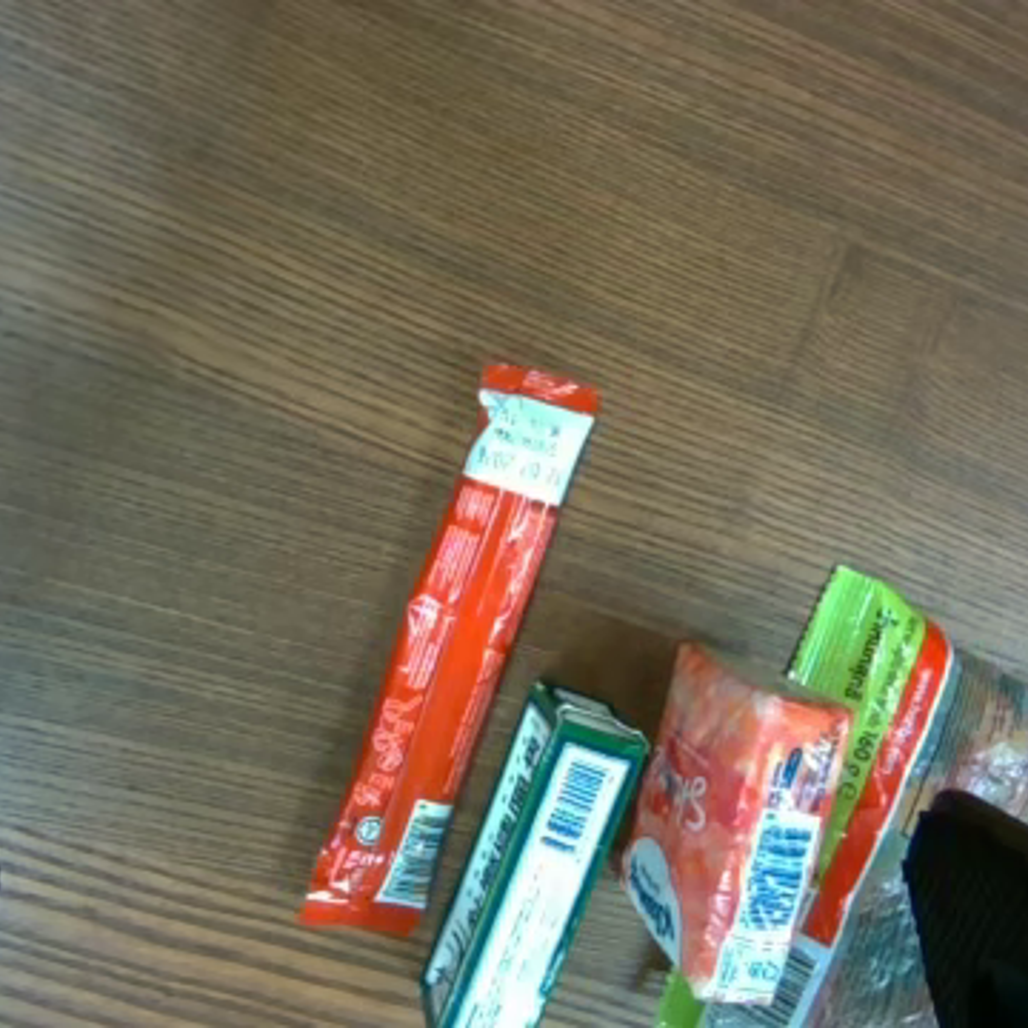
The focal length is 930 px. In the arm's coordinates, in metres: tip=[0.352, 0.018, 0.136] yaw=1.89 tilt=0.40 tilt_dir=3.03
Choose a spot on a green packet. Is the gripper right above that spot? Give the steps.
Green packet: pixel (563, 786)
Going straight down, the gripper lands at: (353, 593)
Error right in the picture ≈ 0.049 m
Error up in the picture ≈ -0.044 m
Picture right, in the arm's axes = (cos(yaw), sin(yaw)) = (cos(1.89), sin(1.89)) = (-0.314, 0.949)
Picture up, in the arm's axes = (-sin(yaw), cos(yaw)) = (-0.949, -0.314)
Move = error right · picture right + error up · picture up = 0.049 · (-0.314, 0.949) + (-0.044) · (-0.949, -0.314) = (0.026, 0.060) m
New position = tip + move = (0.352, 0.018) + (0.026, 0.060) = (0.378, 0.078) m
Length of the move = √(0.026² + 0.060²) = 0.065 m
Lined up (within 0.02 m)? 0.065 ≥ 0.02, so no
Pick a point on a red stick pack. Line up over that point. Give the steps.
Red stick pack: pixel (375, 869)
Going straight down, the gripper lands at: (353, 593)
Error right in the picture ≈ 0.006 m
Error up in the picture ≈ -0.072 m
Picture right, in the arm's axes = (cos(yaw), sin(yaw)) = (cos(1.89), sin(1.89)) = (-0.314, 0.949)
Picture up, in the arm's axes = (-sin(yaw), cos(yaw)) = (-0.949, -0.314)
Move = error right · picture right + error up · picture up = 0.006 · (-0.314, 0.949) + (-0.072) · (-0.949, -0.314) = (0.066, 0.028) m
New position = tip + move = (0.352, 0.018) + (0.066, 0.028) = (0.418, 0.046) m
Length of the move = √(0.066² + 0.028²) = 0.072 m
Lined up before the move (within 0.02 m)? 0.072 ≥ 0.02, so no
